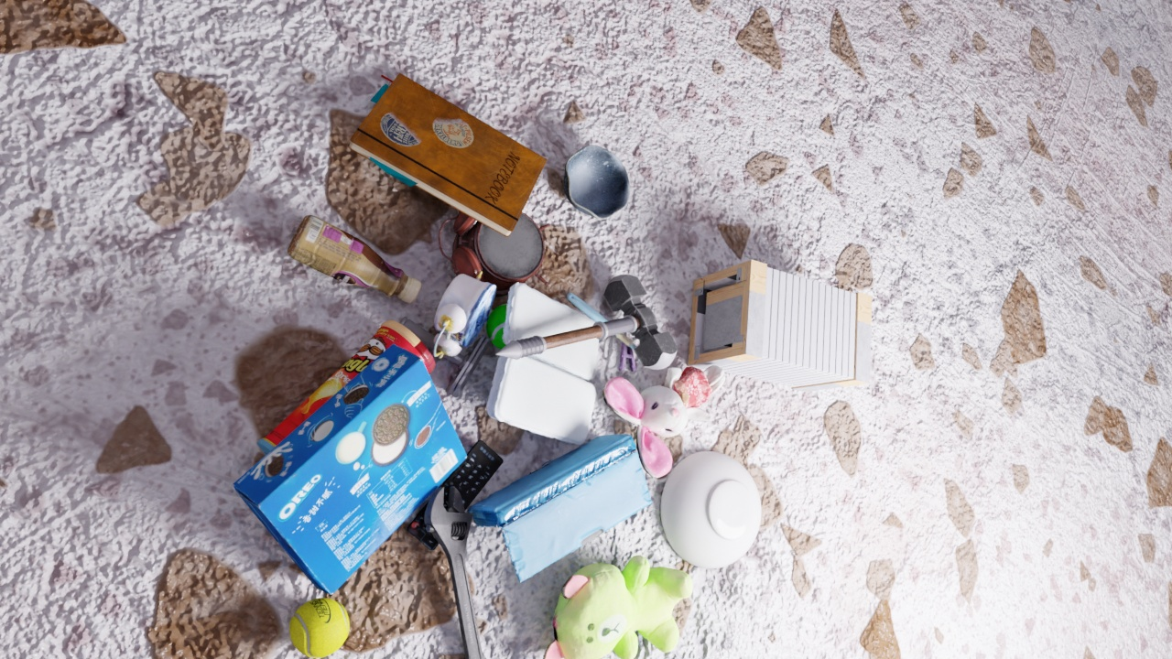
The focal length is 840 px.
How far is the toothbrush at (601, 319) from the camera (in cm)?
124.2
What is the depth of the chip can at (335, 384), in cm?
101.9
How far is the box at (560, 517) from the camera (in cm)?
113.3
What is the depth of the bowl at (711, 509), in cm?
126.6
